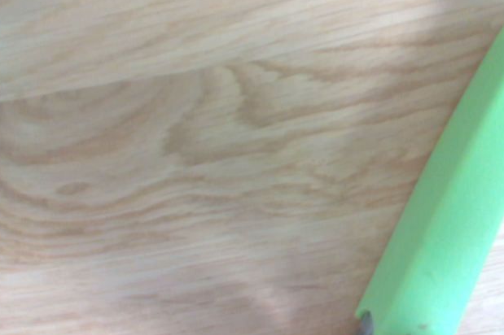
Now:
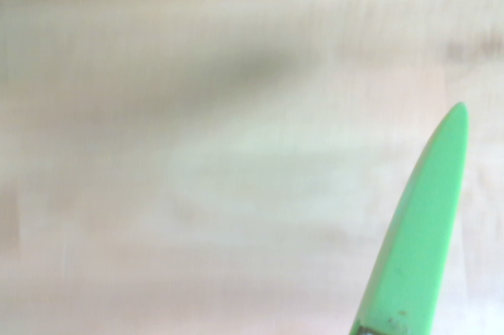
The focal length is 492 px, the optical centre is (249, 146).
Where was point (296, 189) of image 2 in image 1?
out of view
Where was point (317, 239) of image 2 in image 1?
out of view
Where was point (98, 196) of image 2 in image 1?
out of view
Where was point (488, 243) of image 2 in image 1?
out of view
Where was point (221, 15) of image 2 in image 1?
[124, 323]
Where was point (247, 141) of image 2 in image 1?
out of view
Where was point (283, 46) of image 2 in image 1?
out of view
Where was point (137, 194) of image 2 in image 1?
out of view
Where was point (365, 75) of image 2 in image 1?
out of view
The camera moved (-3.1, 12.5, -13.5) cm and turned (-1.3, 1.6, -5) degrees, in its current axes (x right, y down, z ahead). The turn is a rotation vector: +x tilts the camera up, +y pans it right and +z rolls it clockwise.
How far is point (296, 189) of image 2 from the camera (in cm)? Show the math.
In image 1: out of view, so can't triangulate
Estimated depth: about 28.7 cm
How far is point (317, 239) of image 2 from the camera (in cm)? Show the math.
In image 1: out of view, so can't triangulate
Estimated depth: about 28.6 cm
